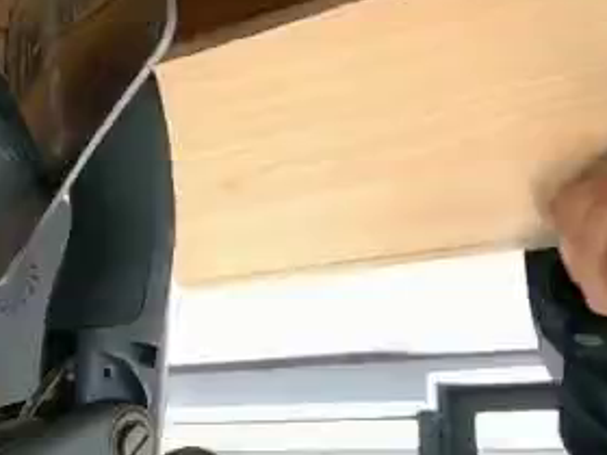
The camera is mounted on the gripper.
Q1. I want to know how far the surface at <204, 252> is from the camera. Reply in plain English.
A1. Along the camera's viewing axis, the surface at <204, 252> is 2.0 ft out.

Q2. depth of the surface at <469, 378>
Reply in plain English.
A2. The distance from the camera to the surface at <469, 378> is 11.8 ft.

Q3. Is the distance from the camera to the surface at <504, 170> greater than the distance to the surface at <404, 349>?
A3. No

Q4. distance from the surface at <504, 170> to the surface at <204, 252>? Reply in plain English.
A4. The straight-line distance between the surface at <504, 170> and the surface at <204, 252> is 0.6 ft.

